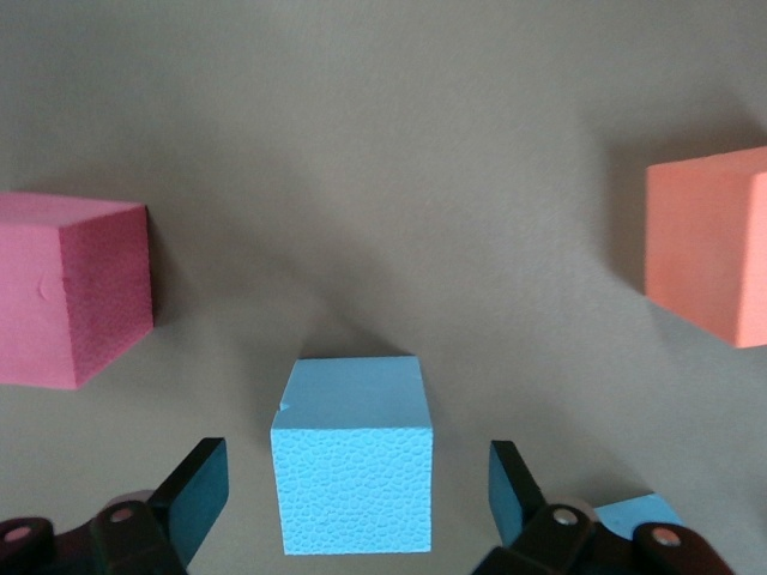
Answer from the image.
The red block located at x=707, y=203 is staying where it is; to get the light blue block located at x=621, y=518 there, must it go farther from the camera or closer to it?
Closer.
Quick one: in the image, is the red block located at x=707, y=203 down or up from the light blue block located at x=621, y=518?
Up.
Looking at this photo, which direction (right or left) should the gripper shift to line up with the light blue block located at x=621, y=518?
Right.
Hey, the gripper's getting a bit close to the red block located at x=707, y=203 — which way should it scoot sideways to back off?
Left.
